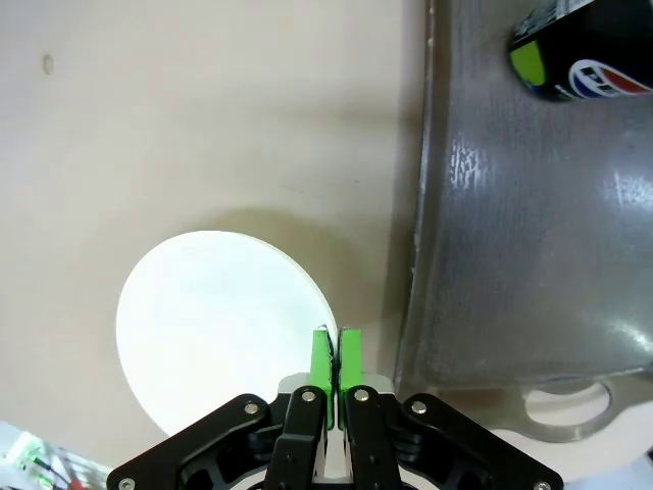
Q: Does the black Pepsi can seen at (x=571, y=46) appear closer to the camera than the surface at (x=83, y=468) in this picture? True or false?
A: True
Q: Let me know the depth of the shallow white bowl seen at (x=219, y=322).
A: Around 16.1 centimeters.
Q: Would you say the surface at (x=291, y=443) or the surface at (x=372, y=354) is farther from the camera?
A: The surface at (x=372, y=354) sits farther back.
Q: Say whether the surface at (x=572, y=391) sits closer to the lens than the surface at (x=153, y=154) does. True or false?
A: False
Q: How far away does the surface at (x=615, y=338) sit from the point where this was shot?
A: Depth: 20.7 centimeters.
